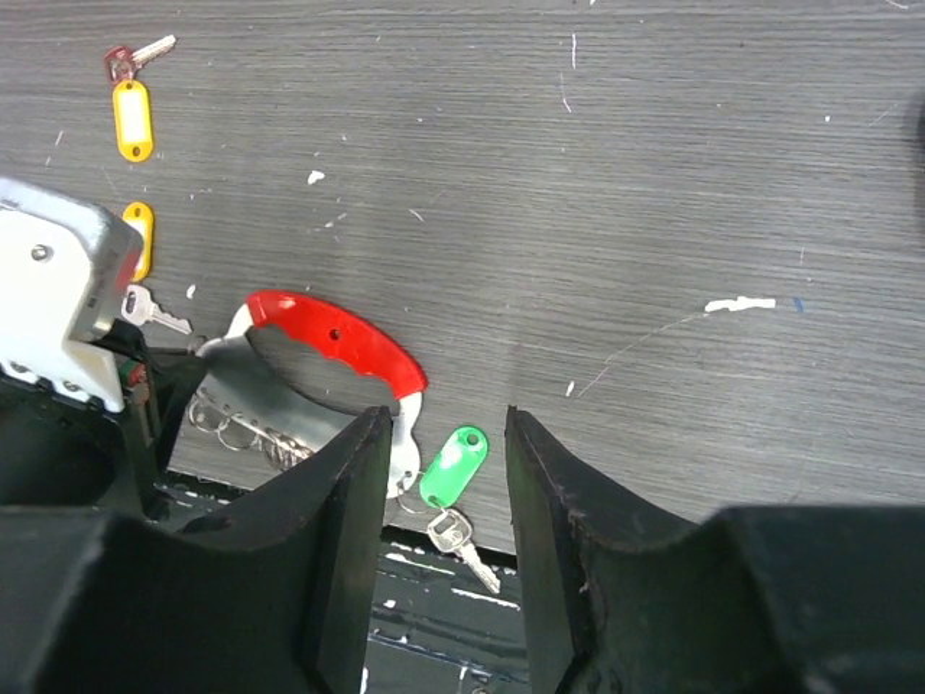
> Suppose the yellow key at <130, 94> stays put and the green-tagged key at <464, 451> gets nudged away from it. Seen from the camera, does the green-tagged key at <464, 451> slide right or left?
Right.
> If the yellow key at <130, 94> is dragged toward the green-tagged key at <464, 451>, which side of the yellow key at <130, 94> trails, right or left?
Left.
